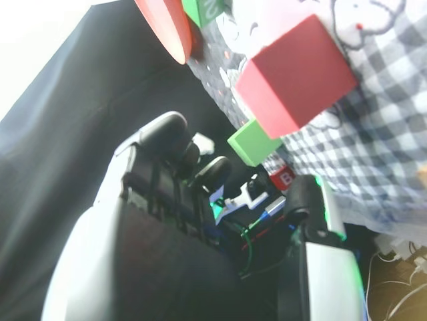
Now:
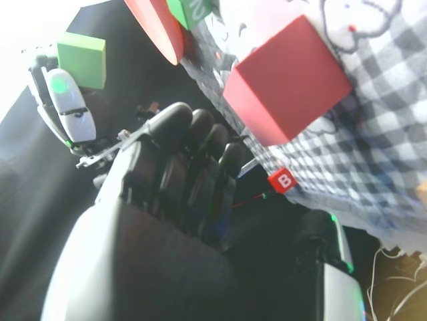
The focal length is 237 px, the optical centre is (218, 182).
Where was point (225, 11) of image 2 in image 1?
[238, 10]
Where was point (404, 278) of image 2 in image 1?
[399, 282]
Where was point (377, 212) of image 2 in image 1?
[377, 206]
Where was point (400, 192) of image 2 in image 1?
[400, 183]
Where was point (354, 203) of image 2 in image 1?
[355, 198]
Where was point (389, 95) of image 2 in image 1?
[392, 88]
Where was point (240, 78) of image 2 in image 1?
[256, 69]
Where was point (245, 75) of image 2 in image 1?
[261, 66]
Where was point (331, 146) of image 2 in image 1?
[335, 141]
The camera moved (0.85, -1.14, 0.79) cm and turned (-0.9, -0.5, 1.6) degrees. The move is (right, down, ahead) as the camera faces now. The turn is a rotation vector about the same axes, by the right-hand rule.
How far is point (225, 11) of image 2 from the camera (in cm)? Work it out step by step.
Match in image 1: (238, 10)
Lens distortion: too large to triangulate
Depth by eye ≈ 17.9 cm
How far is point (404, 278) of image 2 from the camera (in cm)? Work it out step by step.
Match in image 1: (399, 282)
Lens distortion: too large to triangulate
Depth by eye ≈ 82.3 cm
